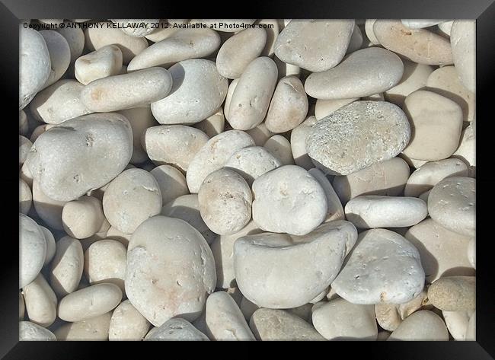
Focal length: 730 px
**So how far away from us is the cream colored stone at column 413, row 43 in this picture? I need it in m. Return JSON.**
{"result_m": 0.480}

**From the camera, how far is the smooth rounded stone at column 290, row 265? I need it in m. Return JSON.**
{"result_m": 0.438}

**Depth to the point at column 97, row 191, please. I need it in m. Return JSON.**
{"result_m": 0.487}

**What is the distance between the camera and the point at column 416, row 148? I need it in m. Return JSON.**
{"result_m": 0.487}

**Looking at this photo, what's the depth of the point at column 78, row 265? I need it in m. Return JSON.**
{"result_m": 0.468}

**Find the depth of the point at column 225, row 148. I need it in m. Return JSON.**
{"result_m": 0.479}

